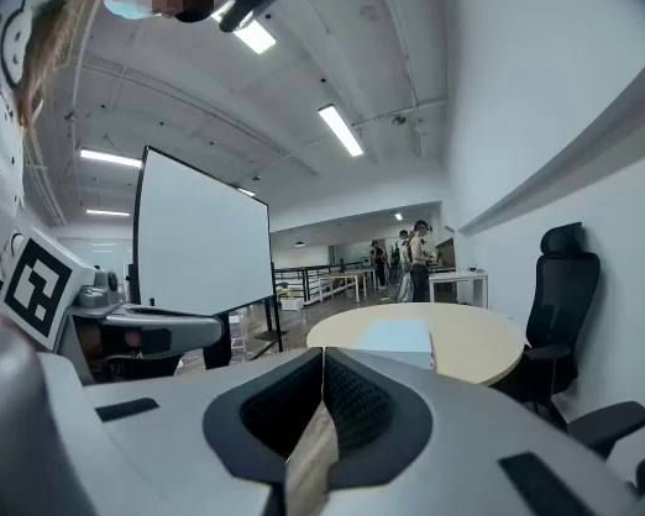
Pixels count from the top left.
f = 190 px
Pixel (293, 212) and the pale folder at (397, 336): which one is nearer to the camera?
The pale folder at (397, 336)
Between pixel (244, 129) and pixel (229, 141), which is at greater depth?
Pixel (229, 141)
depth check: pixel (346, 140) beyond pixel (435, 184)? Reply YES or NO.
NO
Is it more than 5 m from the camera to pixel (304, 331)? Reply YES or NO.
NO
